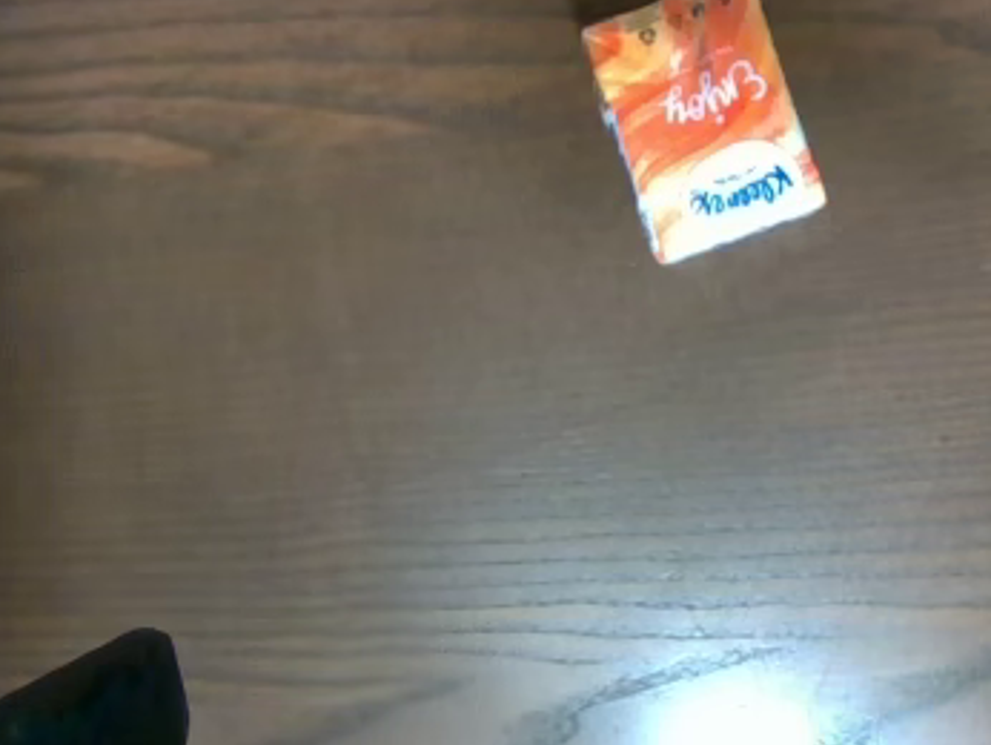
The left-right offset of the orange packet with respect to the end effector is 2.5 cm right.
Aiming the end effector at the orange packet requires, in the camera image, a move up.
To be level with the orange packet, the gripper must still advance 20.2 cm.
